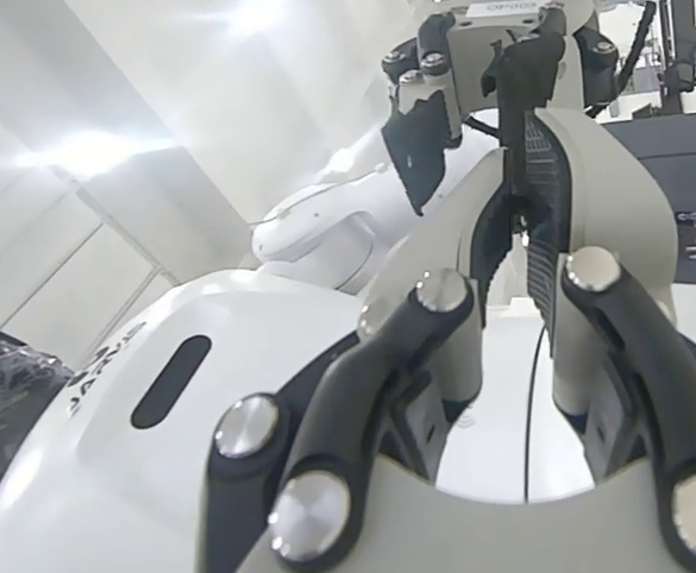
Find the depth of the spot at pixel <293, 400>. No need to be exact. 9cm from the camera.
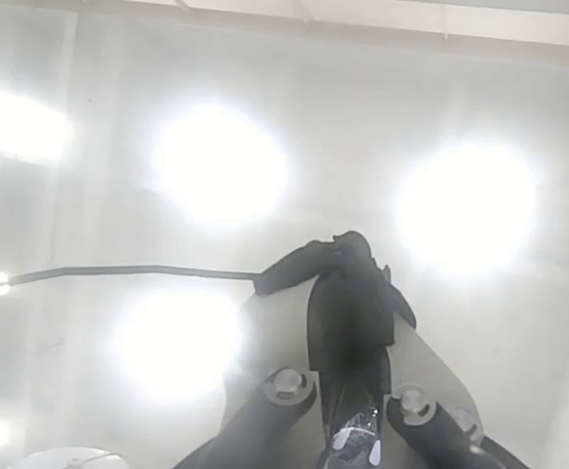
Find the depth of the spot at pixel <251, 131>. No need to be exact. 535cm from the camera.
